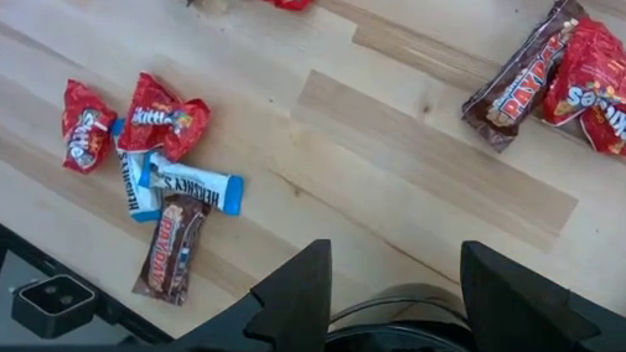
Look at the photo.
Operator: If the dark brown packet at (485, 115) slid a bit rightward in the camera's view, would the room between it and the gripper become larger or smaller?
Robot: larger
Operator: If the dark brown packet at (485, 115) should be pushed toward the red packet at (88, 117), do the fingers go on its right or left side in the camera image?
Robot: right
